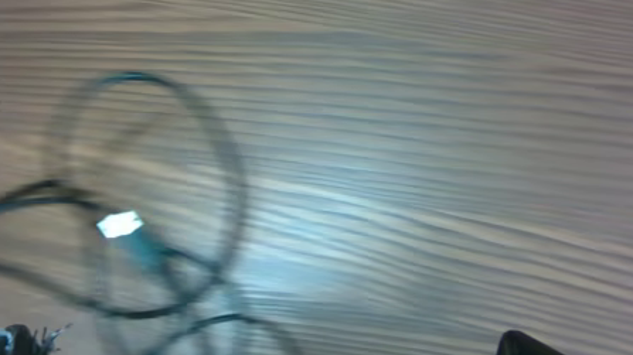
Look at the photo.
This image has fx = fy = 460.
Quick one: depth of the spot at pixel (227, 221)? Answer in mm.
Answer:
Approximately 308 mm
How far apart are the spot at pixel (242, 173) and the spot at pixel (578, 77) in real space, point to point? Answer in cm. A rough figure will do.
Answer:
Approximately 24 cm
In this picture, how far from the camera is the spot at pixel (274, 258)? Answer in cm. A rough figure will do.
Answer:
Approximately 30 cm
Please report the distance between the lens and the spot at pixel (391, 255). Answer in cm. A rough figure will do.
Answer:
Approximately 30 cm
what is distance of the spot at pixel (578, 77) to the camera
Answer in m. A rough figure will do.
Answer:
Approximately 0.34 m
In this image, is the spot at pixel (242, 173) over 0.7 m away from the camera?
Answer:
No
